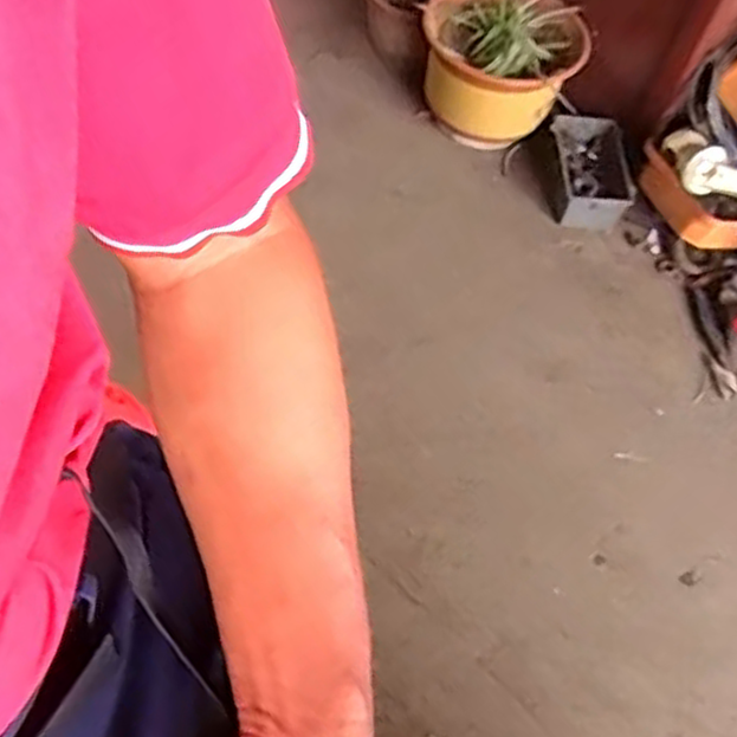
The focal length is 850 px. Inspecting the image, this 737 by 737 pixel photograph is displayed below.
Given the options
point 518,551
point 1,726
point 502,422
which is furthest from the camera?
point 502,422

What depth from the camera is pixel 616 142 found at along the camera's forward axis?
152.8 cm

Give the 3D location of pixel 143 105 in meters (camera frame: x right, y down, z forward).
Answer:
(-0.084, -0.099, 0.320)

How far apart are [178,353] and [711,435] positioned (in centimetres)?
108.2

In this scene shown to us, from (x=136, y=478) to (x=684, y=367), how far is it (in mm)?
1095

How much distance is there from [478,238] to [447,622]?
0.711 meters

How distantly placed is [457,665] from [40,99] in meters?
0.931

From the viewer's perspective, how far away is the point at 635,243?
149.0cm

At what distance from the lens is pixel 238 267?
1.257ft

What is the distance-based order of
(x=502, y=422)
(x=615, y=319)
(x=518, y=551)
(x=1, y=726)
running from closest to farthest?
(x=1, y=726) → (x=518, y=551) → (x=502, y=422) → (x=615, y=319)

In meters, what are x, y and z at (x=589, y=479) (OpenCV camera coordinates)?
(0.309, 0.156, 1.204)

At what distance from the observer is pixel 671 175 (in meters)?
1.422

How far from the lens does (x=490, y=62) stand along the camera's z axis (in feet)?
4.870

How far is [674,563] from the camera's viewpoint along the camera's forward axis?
114.6cm

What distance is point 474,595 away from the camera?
109.3 cm

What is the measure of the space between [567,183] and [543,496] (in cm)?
58.1

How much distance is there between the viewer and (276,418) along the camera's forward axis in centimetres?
37.5

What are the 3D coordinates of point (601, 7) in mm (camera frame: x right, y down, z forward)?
(393, -609, 1470)

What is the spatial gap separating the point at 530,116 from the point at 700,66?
28.3cm

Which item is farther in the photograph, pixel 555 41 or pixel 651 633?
pixel 555 41

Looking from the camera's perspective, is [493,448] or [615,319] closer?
[493,448]

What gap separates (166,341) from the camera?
1.276ft
